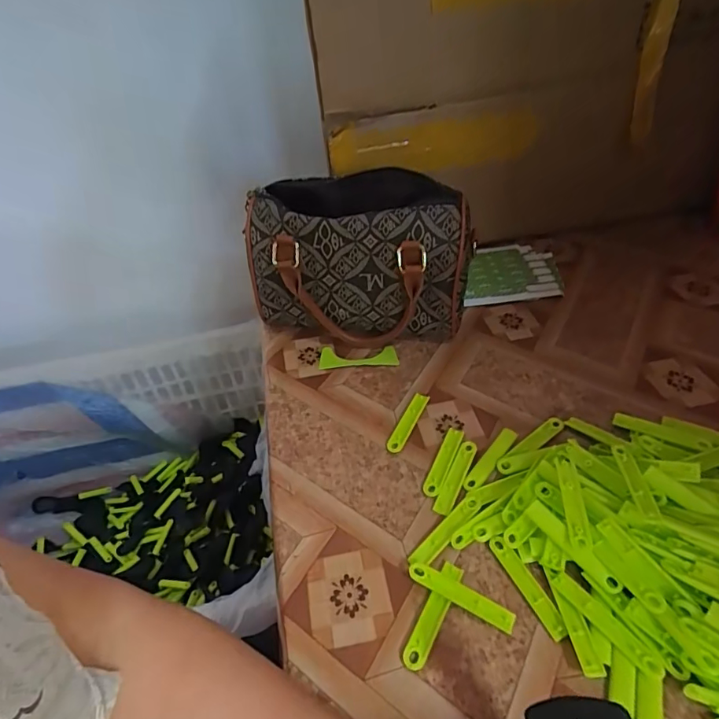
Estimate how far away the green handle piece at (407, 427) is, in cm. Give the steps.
Endpoints: (423, 394), (390, 453)
Real span: about 6.4 cm
Span in pixels = sqrt((423 - 390)^2 + (453 - 394)^2) = 68 px
Focal length: about 480 px
Depth = focal length * real span / span in pixels = 480 * 6.4 / 68 = 45.2 cm
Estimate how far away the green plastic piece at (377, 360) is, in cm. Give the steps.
Endpoints: (318, 359), (398, 359)
Real span: about 8.9 cm
Span in pixels = 398 - 318 = 80 px
Depth = focal length * real span / span in pixels = 480 * 8.9 / 80 = 53.4 cm
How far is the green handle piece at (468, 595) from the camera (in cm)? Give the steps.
Endpoints: (410, 565), (513, 627)
Real span: about 8.5 cm
Span in pixels = sqrt((513 - 410)^2 + (627 - 565)^2) = 120 px
Depth = focal length * real span / span in pixels = 480 * 8.5 / 120 = 34.0 cm
